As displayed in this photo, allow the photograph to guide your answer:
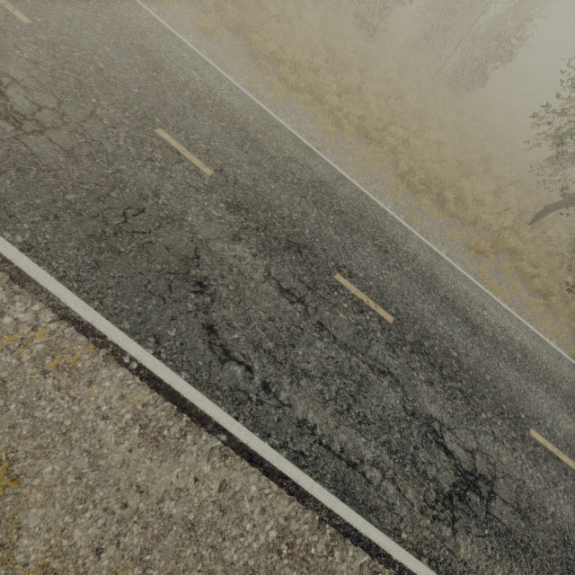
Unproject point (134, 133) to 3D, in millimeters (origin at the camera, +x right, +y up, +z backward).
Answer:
(-3141, 3159, -5895)

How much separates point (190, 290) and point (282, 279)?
1.76 m

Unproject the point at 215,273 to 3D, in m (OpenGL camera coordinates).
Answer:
(-1.31, 0.25, -5.21)

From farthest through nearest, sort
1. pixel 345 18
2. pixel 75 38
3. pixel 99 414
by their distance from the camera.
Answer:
pixel 345 18
pixel 75 38
pixel 99 414

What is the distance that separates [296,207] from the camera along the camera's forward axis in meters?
6.86

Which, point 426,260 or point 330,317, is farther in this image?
point 426,260

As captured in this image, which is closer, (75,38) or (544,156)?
(75,38)

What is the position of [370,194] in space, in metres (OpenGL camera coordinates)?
(2.50, 2.79, -8.64)

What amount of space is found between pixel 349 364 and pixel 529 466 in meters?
4.62

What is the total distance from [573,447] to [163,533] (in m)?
9.09

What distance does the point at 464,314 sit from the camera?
7.64 metres

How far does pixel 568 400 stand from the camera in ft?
25.4

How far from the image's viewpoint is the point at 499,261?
33.9 feet

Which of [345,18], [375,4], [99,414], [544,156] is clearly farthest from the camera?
[544,156]

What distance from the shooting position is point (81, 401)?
375 cm

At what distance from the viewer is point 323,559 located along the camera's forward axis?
4102 millimetres

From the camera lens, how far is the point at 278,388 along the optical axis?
4754mm

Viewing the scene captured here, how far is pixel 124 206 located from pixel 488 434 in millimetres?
8479

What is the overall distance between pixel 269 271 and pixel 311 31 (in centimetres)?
1322

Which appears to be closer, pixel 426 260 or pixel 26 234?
pixel 26 234

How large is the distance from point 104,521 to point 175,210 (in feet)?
15.4

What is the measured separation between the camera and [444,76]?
18000mm

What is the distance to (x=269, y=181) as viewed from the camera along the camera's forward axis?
272 inches
